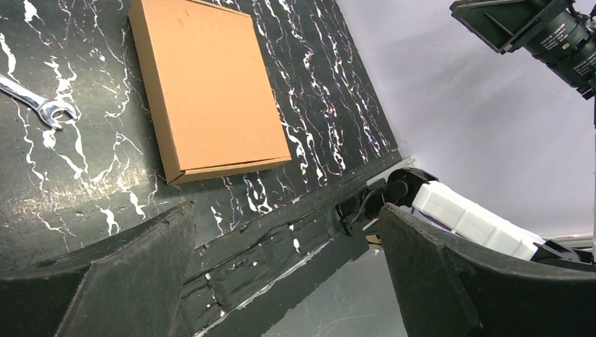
Question: whats the distance to the wrench from the gripper fingers
(Unit: inches) Just the number.
Answer: 13.8

Question: What's the spacing between the jaw tips and the box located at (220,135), in inches? Just the number.
Answer: 11.3

